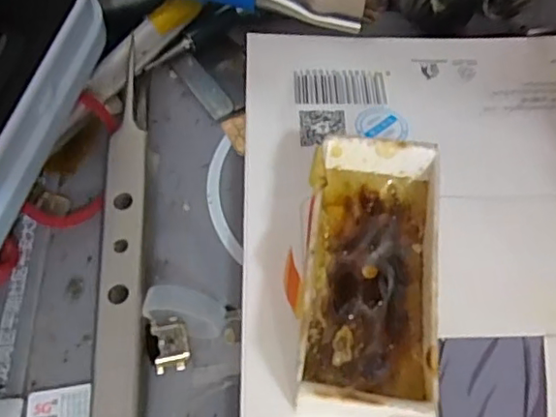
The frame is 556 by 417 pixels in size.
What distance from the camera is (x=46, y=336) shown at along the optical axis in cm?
12.1

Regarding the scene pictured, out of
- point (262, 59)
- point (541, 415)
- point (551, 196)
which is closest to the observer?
point (541, 415)

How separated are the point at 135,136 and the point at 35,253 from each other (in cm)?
3.4

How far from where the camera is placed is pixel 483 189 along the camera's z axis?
125mm

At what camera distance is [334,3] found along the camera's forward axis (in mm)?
149

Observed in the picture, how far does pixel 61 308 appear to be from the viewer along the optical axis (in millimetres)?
124

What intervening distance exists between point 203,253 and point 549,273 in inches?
2.77

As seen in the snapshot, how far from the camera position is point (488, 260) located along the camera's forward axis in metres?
0.116

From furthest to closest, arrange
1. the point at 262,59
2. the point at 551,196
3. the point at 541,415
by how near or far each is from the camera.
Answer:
1. the point at 262,59
2. the point at 551,196
3. the point at 541,415

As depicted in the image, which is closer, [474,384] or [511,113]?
[474,384]

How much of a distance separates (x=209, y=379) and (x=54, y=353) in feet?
0.107

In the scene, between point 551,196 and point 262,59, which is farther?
point 262,59

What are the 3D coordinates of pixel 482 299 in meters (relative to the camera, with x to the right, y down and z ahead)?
(0.039, 0.017, 0.111)

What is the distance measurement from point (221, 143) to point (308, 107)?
0.080 feet

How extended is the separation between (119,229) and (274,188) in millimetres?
33

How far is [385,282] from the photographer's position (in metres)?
0.103

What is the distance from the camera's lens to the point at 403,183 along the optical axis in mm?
110

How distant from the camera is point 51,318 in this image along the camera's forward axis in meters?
0.123

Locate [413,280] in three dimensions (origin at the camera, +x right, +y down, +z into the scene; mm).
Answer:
(23, 12, 101)

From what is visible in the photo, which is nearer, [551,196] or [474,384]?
[474,384]

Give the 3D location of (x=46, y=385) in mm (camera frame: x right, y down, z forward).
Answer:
(-45, 35, 115)

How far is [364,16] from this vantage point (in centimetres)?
14.8
